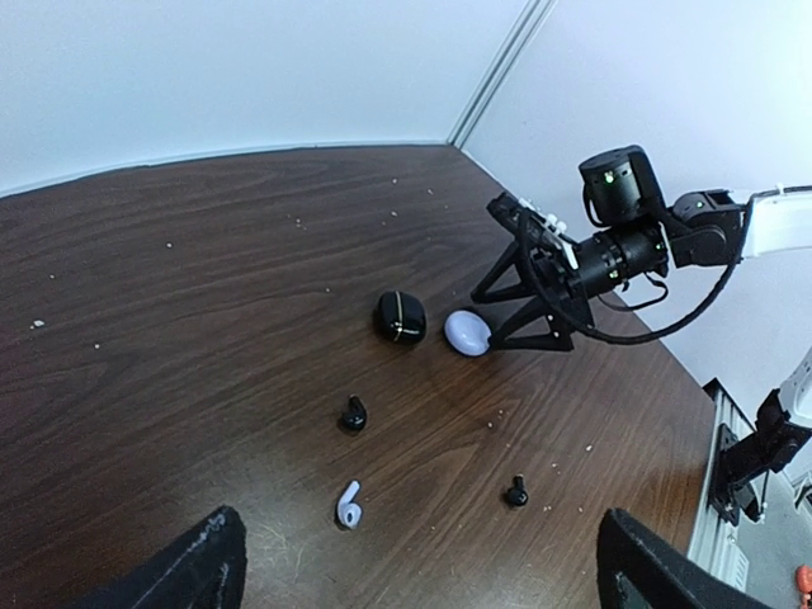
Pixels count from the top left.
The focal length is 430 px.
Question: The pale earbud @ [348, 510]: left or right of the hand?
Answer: Left.

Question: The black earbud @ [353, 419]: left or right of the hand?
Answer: Left.

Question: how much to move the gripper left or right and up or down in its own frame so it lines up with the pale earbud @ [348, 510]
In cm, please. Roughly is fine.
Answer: 5 centimetres to the left and 13 centimetres down.

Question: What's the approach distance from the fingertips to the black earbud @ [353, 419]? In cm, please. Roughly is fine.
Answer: 18 centimetres.

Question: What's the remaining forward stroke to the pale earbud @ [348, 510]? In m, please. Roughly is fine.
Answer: 0.12 metres.

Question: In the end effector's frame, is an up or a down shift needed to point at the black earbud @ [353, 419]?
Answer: Down.

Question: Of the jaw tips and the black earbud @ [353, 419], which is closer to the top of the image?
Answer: The black earbud @ [353, 419].

